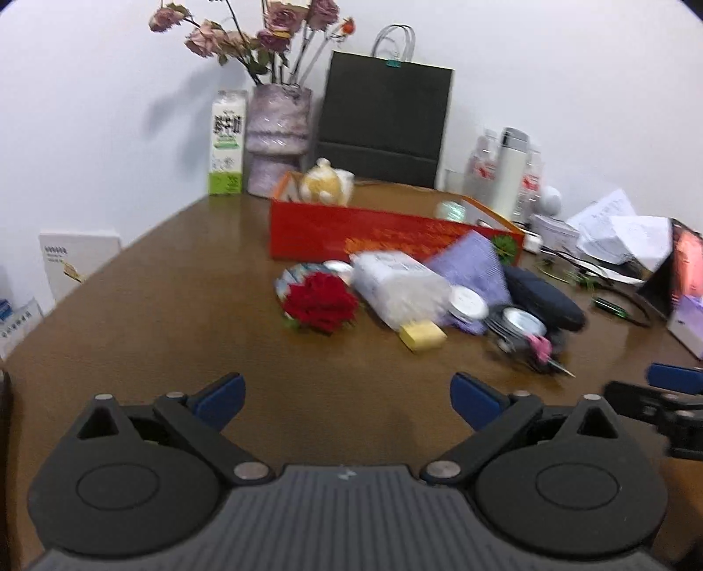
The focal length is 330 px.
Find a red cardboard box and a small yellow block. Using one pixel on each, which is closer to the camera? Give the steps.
Red cardboard box: at (384, 215), depth ~ 35.2 cm
Small yellow block: at (421, 336), depth ~ 25.2 cm
Depths: 25.2 < 35.2
Closer: small yellow block
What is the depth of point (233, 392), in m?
0.124
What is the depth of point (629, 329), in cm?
33.2
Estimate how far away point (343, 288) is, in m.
0.266
